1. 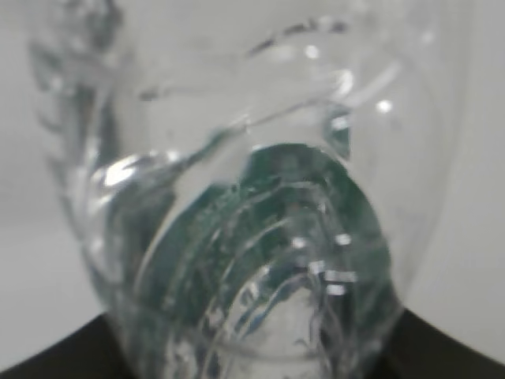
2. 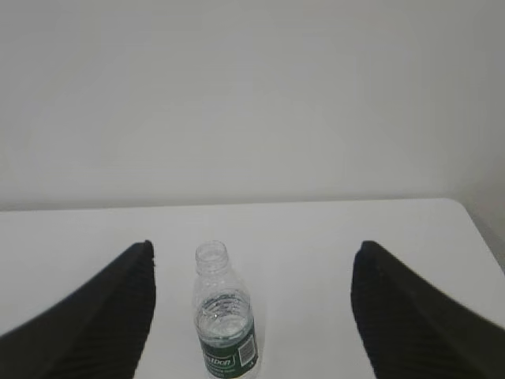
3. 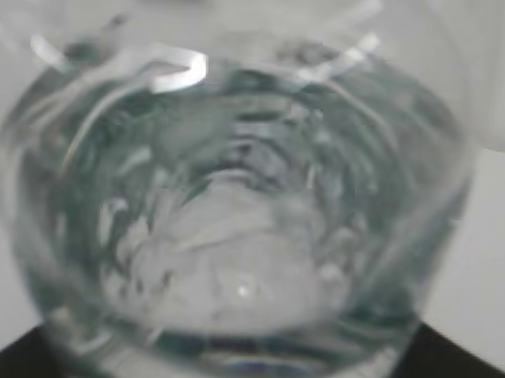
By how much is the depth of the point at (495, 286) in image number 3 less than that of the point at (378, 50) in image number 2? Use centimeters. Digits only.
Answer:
24.2
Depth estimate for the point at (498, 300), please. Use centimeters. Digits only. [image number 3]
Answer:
29.6
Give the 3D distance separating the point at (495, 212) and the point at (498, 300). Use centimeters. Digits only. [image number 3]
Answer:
8.4
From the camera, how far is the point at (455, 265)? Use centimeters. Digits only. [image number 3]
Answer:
31.7
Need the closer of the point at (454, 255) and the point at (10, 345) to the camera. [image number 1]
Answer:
point at (10, 345)
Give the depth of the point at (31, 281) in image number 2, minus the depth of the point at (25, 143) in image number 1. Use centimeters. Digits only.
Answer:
36.5
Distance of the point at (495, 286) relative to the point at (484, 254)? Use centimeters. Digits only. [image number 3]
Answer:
2.7
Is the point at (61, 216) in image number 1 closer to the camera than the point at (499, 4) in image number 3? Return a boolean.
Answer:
True
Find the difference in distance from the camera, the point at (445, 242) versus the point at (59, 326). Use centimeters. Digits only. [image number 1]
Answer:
7.9
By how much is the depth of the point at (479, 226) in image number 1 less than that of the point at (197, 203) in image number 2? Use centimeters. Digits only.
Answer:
38.1
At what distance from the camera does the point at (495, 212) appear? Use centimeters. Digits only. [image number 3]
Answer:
35.8
